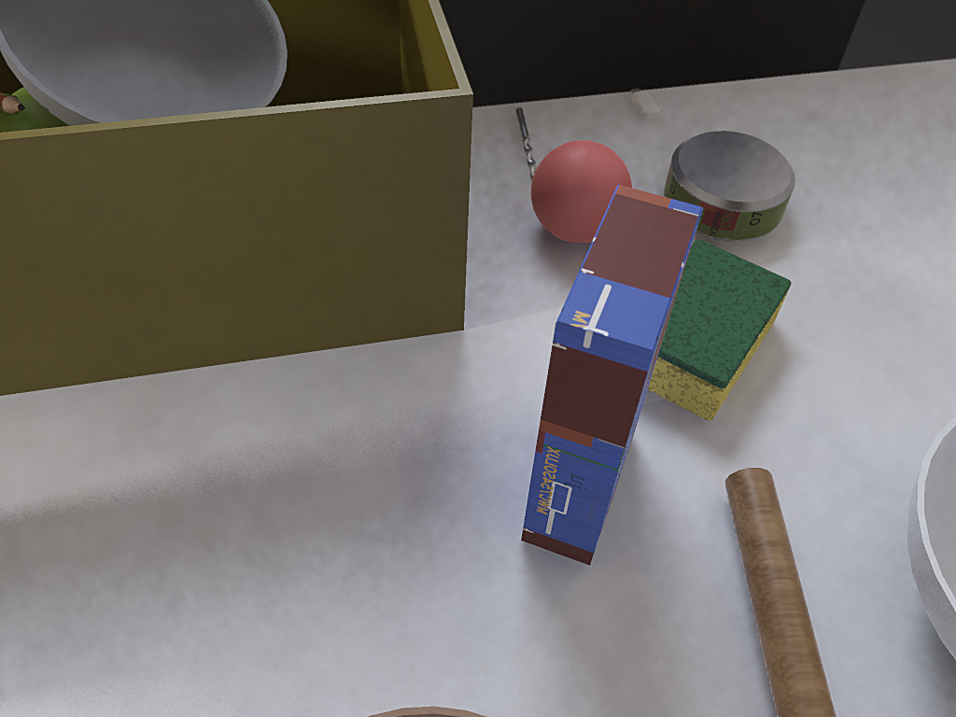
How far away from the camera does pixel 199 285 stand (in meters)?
0.476

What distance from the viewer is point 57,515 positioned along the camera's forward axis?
0.461m

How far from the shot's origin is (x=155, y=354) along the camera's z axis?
50.9cm

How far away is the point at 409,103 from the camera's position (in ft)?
1.370

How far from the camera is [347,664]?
41.8cm

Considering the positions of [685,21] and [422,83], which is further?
[685,21]

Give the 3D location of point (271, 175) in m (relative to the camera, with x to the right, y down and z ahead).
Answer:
(-0.100, -0.089, 0.432)

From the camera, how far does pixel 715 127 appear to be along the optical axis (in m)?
0.696

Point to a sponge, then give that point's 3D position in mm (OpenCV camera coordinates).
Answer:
[714, 328], at (136, -17, 511)

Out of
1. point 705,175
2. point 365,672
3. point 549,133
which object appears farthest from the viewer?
point 549,133

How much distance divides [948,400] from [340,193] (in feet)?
1.236

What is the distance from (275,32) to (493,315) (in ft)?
0.680

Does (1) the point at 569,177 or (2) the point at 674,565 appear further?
(1) the point at 569,177

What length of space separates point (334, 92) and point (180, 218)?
0.226 meters

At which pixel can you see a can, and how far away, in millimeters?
(731, 184), 598 millimeters

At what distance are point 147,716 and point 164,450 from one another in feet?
0.472

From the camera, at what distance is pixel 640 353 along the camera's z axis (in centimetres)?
32.5

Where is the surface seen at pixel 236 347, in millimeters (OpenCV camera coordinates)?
(-141, -6, 520)

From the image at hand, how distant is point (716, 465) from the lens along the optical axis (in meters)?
0.496
